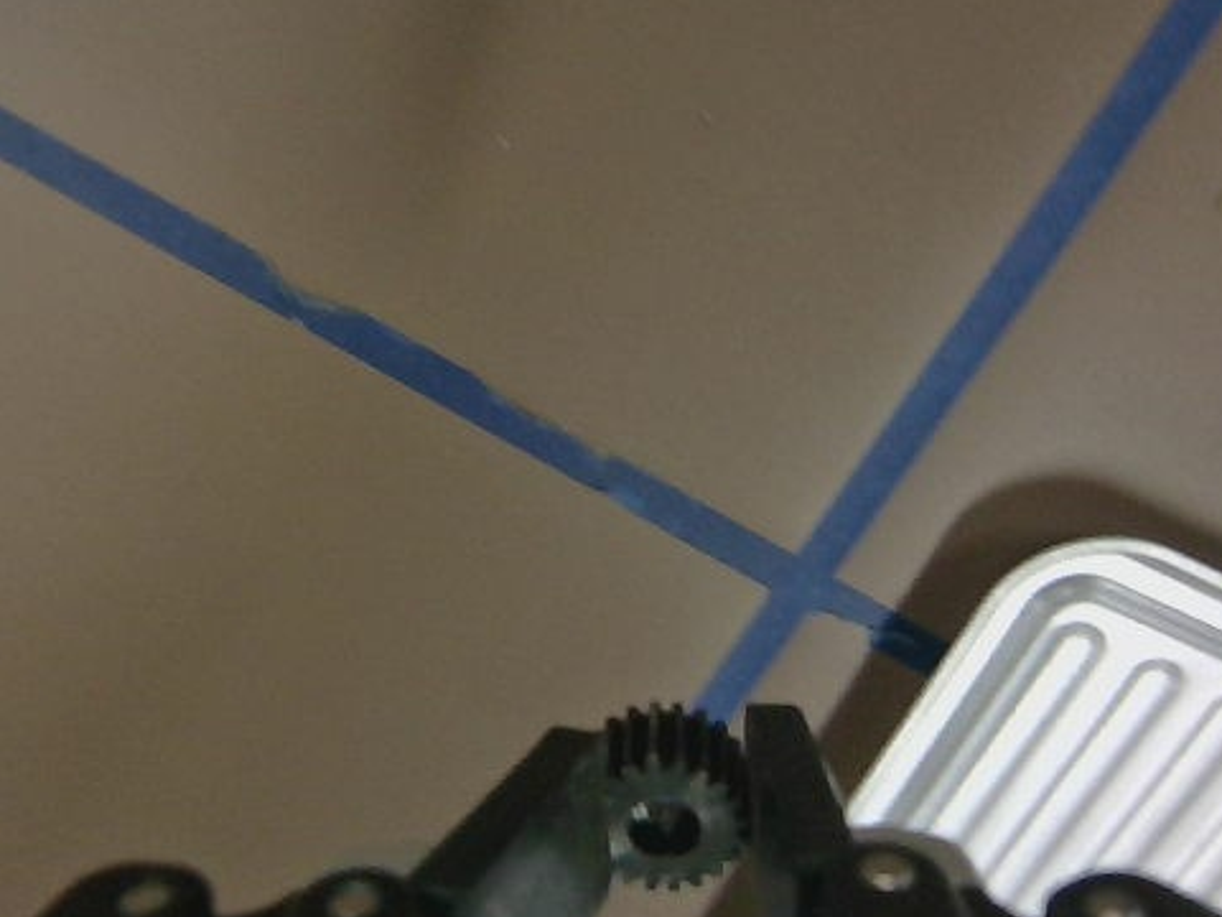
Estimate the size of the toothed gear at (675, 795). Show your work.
Physical size ≈ 2.1 cm
Edges: (675, 706), (675, 887)
Size in pixels = 887 - 706 = 181 px
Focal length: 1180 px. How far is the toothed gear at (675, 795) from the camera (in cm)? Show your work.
Depth = focal length * physical size / size in pixels = 1180 * 2.1 / 181 = 13.7 cm
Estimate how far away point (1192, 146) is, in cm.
22.9
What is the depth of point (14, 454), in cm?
26.7
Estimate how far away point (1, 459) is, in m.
0.27
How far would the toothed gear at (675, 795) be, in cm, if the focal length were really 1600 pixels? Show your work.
Depth = focal length * physical size / size in pixels = 1600 * 2.1 / 181 = 18.6 cm
